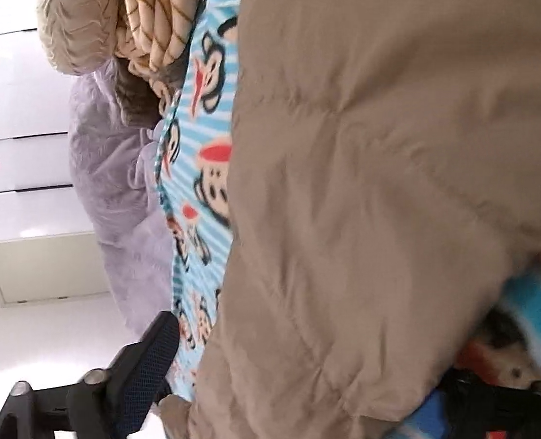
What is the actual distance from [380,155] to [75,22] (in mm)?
421

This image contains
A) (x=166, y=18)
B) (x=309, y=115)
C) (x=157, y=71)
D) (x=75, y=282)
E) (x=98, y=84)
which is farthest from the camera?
(x=75, y=282)

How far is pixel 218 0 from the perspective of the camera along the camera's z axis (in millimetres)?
187

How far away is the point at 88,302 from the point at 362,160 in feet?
12.08

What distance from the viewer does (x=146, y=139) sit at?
22.98 inches

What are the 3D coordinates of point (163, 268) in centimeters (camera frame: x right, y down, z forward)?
(-20.6, 9.2, 54.6)

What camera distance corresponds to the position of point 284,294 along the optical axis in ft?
0.43

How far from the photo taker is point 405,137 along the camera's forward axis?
0.270 feet

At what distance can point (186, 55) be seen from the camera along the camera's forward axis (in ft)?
0.97

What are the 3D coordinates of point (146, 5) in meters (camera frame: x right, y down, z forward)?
(-0.135, -0.234, 0.244)

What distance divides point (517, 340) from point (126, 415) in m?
0.11

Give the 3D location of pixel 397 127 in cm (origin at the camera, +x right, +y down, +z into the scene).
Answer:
(3.9, -2.9, 8.4)

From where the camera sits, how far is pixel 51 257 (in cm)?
247.0

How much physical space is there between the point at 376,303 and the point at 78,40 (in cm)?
46.5

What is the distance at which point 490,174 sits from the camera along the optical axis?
0.204 ft

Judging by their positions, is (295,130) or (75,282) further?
(75,282)

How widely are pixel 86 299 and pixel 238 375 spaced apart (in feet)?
11.93

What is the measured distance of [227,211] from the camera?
0.710 feet

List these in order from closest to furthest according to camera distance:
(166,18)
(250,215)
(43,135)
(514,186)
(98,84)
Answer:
(514,186) < (250,215) < (166,18) < (98,84) < (43,135)

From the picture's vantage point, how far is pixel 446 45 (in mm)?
66

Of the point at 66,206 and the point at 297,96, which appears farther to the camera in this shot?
the point at 66,206

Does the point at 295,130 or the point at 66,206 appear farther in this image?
the point at 66,206

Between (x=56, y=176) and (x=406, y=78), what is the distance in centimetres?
255.8
